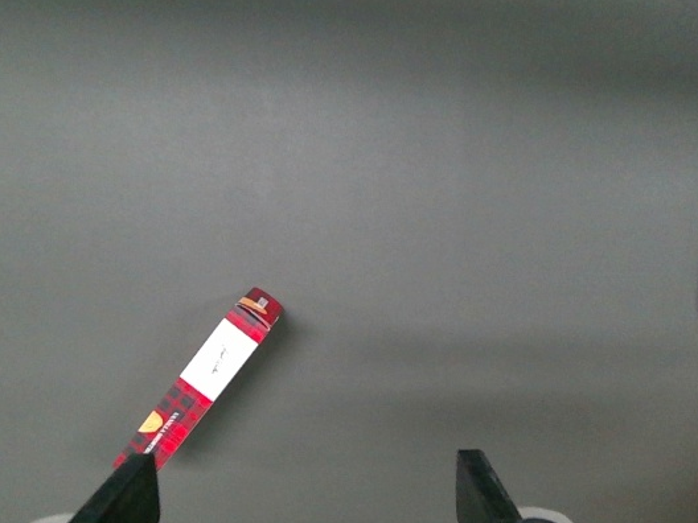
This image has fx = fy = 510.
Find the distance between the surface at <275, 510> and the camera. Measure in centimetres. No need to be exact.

58 centimetres.

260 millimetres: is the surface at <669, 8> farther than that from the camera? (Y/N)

Y.

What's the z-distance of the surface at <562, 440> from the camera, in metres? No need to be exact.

0.58 metres.

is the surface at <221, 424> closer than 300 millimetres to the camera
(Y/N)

N.

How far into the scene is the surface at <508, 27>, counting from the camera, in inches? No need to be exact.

21 inches.

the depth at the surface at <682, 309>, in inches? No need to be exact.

23 inches.

